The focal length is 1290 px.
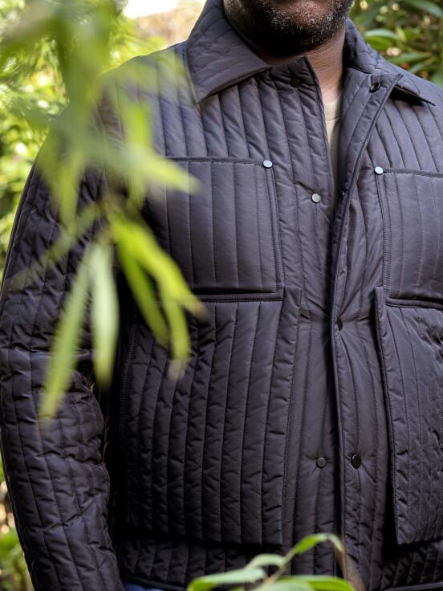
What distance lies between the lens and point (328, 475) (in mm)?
2052

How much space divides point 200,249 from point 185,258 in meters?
0.03

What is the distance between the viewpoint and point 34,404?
2073 millimetres

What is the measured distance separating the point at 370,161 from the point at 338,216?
5.2 inches

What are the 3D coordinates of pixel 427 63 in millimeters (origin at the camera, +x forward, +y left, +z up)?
(3347, -542, 609)

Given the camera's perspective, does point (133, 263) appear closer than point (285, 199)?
Yes

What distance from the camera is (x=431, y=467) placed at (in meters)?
2.13

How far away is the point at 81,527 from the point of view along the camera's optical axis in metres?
2.05

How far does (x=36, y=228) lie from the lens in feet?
6.68

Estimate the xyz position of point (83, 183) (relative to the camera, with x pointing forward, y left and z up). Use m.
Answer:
(1.99, 0.21, 0.17)

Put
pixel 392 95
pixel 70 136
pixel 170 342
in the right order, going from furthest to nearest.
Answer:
pixel 392 95, pixel 170 342, pixel 70 136

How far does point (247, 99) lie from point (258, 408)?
551mm

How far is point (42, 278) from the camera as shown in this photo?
2058mm

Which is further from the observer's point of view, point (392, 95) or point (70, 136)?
point (392, 95)

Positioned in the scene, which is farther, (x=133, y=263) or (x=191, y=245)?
(x=191, y=245)

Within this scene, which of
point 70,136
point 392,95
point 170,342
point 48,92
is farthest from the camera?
point 48,92

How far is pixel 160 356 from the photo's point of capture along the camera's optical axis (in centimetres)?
209

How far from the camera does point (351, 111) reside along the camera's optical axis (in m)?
2.25

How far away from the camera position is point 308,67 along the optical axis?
2253mm

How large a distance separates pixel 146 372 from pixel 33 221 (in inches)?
11.9

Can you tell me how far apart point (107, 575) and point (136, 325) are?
396 mm

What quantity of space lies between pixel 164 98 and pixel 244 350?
47 centimetres

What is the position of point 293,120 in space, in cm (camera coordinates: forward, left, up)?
(221, -12, 30)
